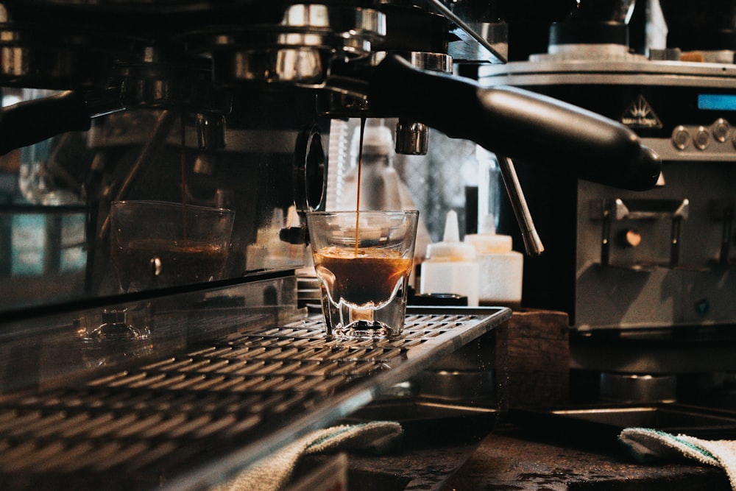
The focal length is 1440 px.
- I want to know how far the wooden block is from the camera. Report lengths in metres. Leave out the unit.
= 1.49
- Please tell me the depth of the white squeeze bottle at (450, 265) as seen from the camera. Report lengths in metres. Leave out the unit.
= 1.48
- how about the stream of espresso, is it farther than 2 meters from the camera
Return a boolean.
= false
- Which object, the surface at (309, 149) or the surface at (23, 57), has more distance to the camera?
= surface at (309, 149)
